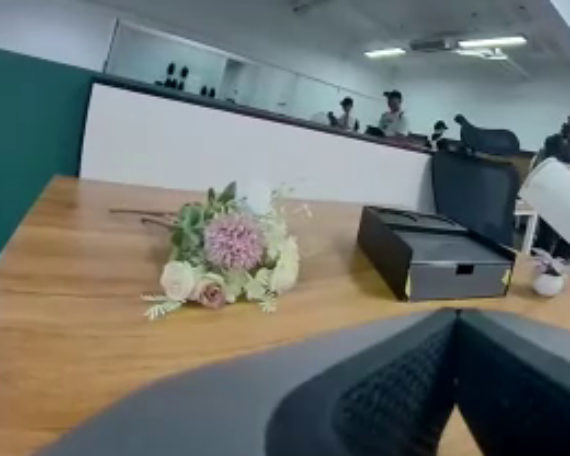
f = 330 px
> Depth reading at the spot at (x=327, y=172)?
roughly 1.02 metres
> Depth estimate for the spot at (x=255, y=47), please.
roughly 5.45 metres
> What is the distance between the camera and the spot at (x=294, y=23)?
roughly 5.48 metres
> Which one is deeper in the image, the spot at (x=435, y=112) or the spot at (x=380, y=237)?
the spot at (x=435, y=112)
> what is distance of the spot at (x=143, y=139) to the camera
roughly 0.80 metres
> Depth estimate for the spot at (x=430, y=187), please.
roughly 1.21 metres
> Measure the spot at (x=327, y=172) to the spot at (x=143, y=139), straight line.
roughly 0.50 metres
